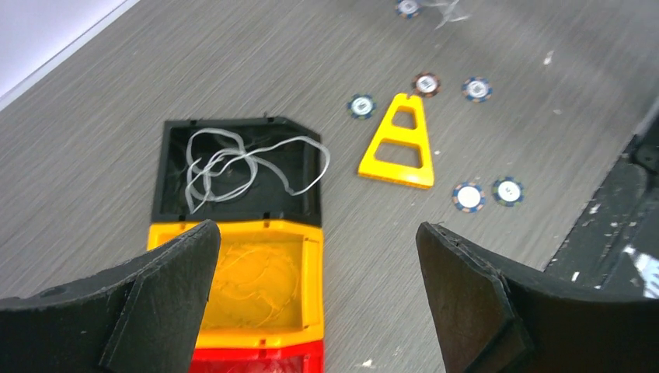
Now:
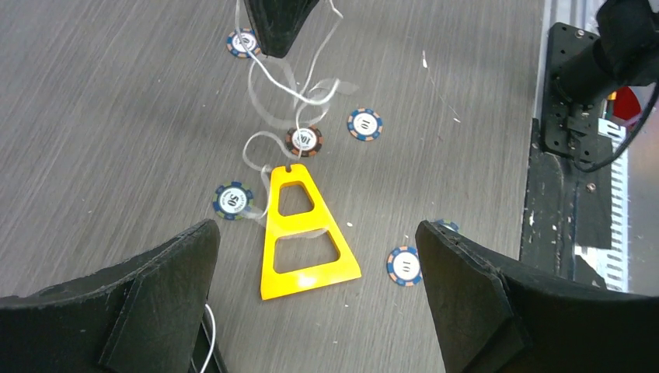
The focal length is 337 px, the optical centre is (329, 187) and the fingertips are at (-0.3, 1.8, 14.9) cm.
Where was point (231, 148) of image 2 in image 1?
[373, 72]
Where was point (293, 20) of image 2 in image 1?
out of view
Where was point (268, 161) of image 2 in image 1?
[395, 89]
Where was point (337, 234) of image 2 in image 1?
[426, 152]
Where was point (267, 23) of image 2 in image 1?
out of view
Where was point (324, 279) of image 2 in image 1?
[405, 177]
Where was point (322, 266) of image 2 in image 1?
[408, 168]
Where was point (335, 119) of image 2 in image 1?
[455, 78]
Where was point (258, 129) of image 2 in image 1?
[396, 66]
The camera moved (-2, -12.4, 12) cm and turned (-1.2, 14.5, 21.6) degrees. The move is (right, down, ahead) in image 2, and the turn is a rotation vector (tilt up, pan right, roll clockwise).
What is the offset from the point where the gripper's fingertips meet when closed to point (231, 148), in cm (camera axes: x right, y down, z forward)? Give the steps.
In image 1: (373, 72)
Lens distortion: small
With the camera's turn undone = (373, 72) rotated by (1.2, -14.5, -21.6) degrees = (241, 70)
Parallax in y = 70 - 148 = -78 px
Pixels from centre = 70 - 187 = -117 px
Depth = (focal length * move down - pixels from centre * move ahead) / parallax = (337 * (-12.4) - (-117) * 12) / (-78) = (-4178.8 - (-1404)) / (-78) = -2774.8 / (-78) = 35.6 cm
Right of the camera = (x - centre x) * depth / focal length = (231 - 329) * 35.6 / 337 = -10.4 cm
Down from the camera = (y - centre y) * depth / focal length = (148 - 187) * 35.6 / 337 = -4.1 cm
From the fingertips = (right, down, depth) - fingertips = (-10.4, -4.1, 35.6) - (-0.3, 1.8, 14.9) = (-10.1, -5.9, 20.7) cm
Between the fingers? no
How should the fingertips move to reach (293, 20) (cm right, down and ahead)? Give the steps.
In image 1: out of view, so can't triangulate
Depth by eye: about 17.2 cm
Right of the camera = (x - centre x) * depth / focal length = (293 - 329) * 17.2 / 337 = -1.8 cm
Down from the camera = (y - centre y) * depth / focal length = (20 - 187) * 17.2 / 337 = -8.5 cm
From the fingertips = (right, down, depth) - fingertips = (-1.8, -8.5, 17.2) - (-0.3, 1.8, 14.9) = (-1.5, -10.3, 2.3) cm
Between the fingers? no
